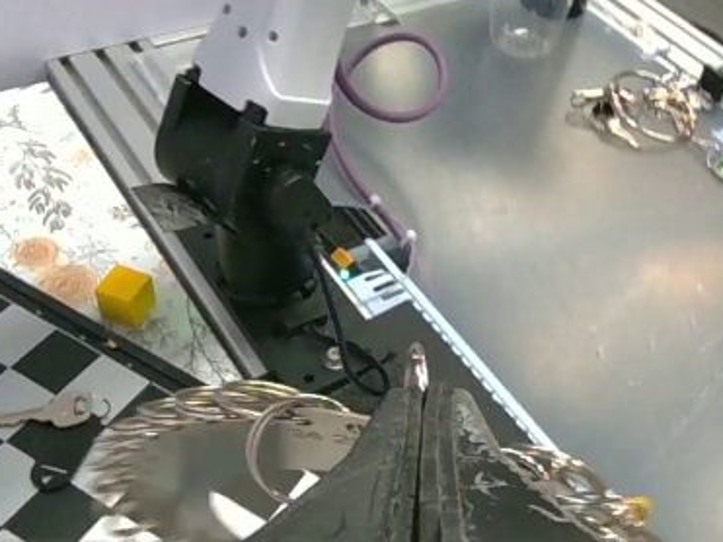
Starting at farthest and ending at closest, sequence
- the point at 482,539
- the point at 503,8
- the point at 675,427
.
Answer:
the point at 503,8 > the point at 675,427 > the point at 482,539

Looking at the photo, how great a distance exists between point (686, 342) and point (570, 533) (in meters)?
0.515

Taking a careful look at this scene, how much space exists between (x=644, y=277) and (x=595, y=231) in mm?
55

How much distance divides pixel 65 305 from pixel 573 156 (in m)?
0.407

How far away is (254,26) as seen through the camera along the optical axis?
0.432 m

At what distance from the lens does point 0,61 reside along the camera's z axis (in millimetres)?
723

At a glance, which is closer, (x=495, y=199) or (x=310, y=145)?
(x=310, y=145)

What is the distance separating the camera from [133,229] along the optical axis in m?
0.607

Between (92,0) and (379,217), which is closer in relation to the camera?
(379,217)

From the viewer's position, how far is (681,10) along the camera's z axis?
2.563 metres

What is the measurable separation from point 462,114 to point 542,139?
0.072m

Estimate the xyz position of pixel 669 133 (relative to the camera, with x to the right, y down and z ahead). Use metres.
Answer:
(0.270, -0.120, 0.714)

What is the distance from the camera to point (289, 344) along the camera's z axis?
0.526 metres

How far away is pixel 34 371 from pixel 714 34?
2.470 meters

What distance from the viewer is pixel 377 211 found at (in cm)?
62.5

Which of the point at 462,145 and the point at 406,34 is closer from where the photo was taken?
the point at 462,145

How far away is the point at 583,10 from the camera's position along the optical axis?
0.847 metres

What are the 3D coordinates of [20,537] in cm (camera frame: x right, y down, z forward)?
(-16.6, 13.1, 42.2)

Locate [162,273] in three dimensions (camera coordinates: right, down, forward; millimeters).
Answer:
(-132, 2, 578)

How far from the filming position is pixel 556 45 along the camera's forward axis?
809 millimetres

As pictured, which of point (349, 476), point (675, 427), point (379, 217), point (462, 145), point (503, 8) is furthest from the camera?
point (503, 8)

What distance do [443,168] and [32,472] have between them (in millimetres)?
373

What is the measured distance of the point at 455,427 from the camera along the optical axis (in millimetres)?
114
